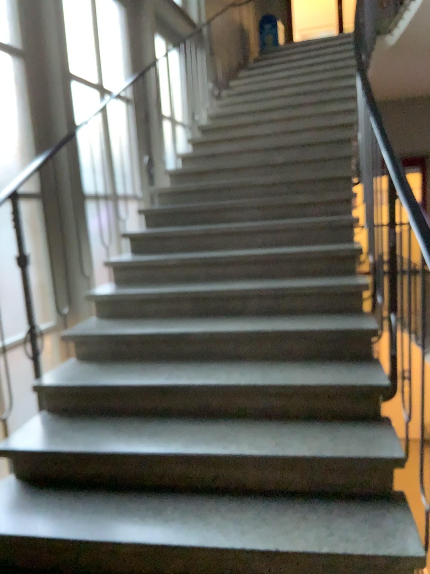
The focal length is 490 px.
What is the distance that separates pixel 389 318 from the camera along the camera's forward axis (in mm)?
2031

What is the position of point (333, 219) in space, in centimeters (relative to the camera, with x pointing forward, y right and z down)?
(313, 77, -39)

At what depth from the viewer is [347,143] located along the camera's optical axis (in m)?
3.81

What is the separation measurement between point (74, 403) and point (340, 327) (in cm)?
132

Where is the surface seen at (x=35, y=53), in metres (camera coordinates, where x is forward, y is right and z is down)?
(3.14, -1.15, -1.46)

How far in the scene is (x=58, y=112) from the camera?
10.6 feet

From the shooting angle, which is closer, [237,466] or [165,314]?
[237,466]

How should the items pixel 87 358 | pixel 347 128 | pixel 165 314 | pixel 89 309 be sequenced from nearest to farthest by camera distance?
pixel 87 358 < pixel 165 314 < pixel 89 309 < pixel 347 128

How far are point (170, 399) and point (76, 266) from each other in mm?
1330

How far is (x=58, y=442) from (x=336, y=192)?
2333mm

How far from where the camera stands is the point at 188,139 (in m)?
4.82

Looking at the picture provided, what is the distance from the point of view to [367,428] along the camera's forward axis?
1.94m

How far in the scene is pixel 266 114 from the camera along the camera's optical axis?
16.2 ft

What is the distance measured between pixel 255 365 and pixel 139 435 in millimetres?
640

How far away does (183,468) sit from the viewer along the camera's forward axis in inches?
74.5

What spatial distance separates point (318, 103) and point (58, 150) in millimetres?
2700

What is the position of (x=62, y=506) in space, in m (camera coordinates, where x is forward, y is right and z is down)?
(1.82, -0.56, 0.84)

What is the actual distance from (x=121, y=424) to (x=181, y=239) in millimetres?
1517

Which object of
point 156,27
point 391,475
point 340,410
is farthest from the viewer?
point 156,27

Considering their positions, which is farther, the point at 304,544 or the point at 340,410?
the point at 340,410

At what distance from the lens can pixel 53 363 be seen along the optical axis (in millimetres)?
2816

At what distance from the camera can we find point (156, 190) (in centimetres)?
415

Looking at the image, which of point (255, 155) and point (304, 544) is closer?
point (304, 544)
